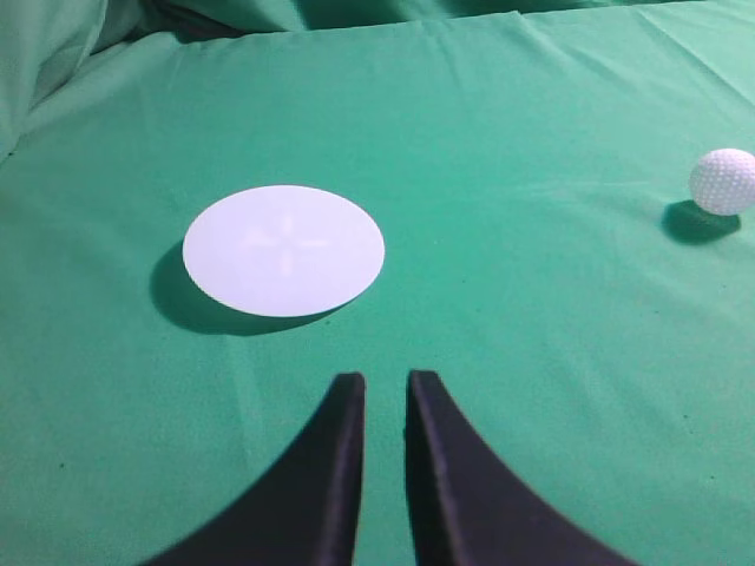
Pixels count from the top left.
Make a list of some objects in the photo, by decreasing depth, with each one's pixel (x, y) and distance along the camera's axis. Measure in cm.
1. white plate: [282, 250], 34.1 cm
2. white golf ball: [722, 182], 33.6 cm

